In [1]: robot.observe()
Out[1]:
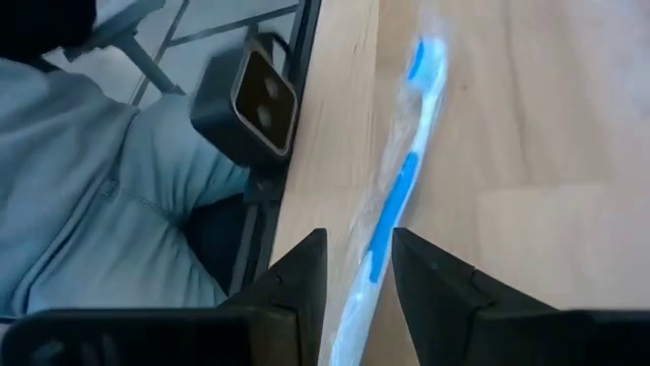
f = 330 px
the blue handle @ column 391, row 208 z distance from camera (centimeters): 14
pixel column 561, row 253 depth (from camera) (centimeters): 11
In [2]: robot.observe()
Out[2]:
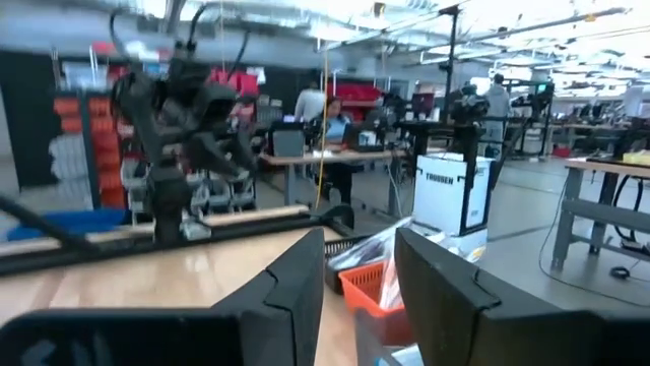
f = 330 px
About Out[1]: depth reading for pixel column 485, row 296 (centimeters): 6
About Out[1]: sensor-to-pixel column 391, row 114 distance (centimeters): 17
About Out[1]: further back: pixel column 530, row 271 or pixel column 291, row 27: pixel column 291, row 27
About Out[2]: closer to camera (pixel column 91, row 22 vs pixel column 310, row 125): pixel column 310, row 125
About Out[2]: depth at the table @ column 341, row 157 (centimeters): 266
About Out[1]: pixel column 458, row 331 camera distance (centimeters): 6
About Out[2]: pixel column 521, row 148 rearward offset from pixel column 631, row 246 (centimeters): 257
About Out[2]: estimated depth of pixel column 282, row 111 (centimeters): 503
